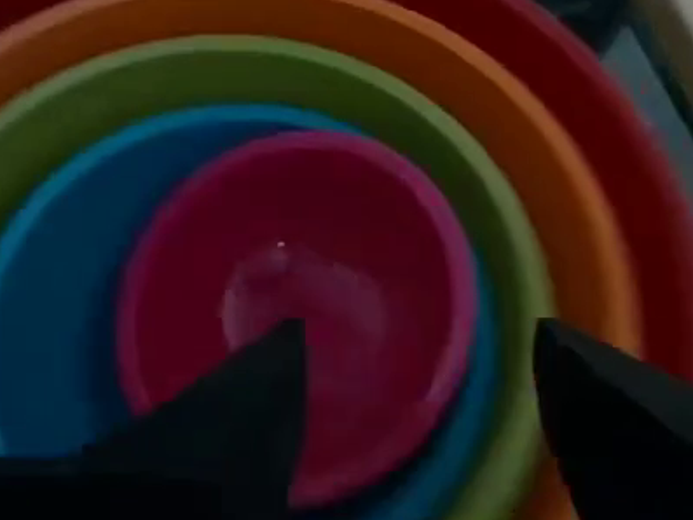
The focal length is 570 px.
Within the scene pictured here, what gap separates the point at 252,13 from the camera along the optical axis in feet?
0.646

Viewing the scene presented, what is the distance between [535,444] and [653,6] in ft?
0.953

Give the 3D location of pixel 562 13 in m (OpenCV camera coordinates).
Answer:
(0.118, -0.135, 0.301)

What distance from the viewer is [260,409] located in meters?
0.074

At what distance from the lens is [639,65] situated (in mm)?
321

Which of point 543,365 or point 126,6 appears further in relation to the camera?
point 126,6

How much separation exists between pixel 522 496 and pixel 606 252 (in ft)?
0.236

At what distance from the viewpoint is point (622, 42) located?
12.84 inches

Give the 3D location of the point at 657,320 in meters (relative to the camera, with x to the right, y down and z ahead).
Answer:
(0.086, 0.017, 0.154)

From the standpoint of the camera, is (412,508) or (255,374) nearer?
(255,374)

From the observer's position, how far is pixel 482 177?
17.7 centimetres

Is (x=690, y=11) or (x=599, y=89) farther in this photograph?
(x=690, y=11)

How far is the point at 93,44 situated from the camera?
188 mm

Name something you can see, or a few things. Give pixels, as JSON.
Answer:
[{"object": "pink bowl", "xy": [301, 302]}]

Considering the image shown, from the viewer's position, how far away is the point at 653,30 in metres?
0.318

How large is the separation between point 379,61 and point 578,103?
7.0 centimetres

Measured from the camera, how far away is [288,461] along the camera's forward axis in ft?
0.298
